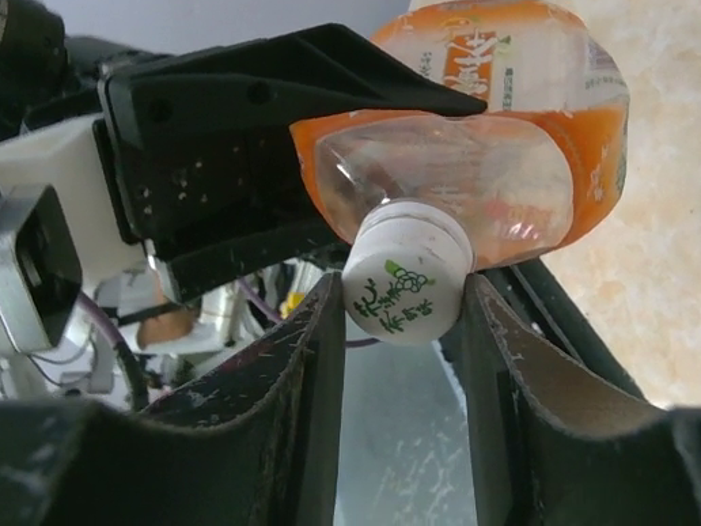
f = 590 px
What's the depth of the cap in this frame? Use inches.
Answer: 5
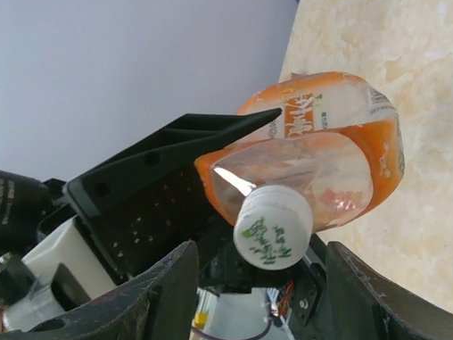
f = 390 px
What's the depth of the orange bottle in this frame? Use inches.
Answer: 7
